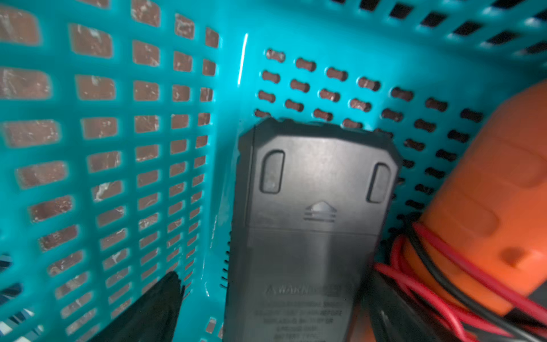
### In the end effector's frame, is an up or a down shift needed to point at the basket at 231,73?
Up.

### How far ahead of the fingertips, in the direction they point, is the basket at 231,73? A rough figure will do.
5 centimetres.

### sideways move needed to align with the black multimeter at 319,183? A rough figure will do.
Right by 2 centimetres.

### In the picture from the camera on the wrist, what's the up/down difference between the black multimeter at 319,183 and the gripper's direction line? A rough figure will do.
Up by 5 centimetres.

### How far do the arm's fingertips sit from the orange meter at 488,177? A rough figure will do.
9 centimetres.

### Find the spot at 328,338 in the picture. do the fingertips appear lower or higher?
Higher.

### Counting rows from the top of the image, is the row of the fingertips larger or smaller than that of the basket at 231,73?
Larger.

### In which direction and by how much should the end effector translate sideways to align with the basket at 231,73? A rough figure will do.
Left by 2 centimetres.

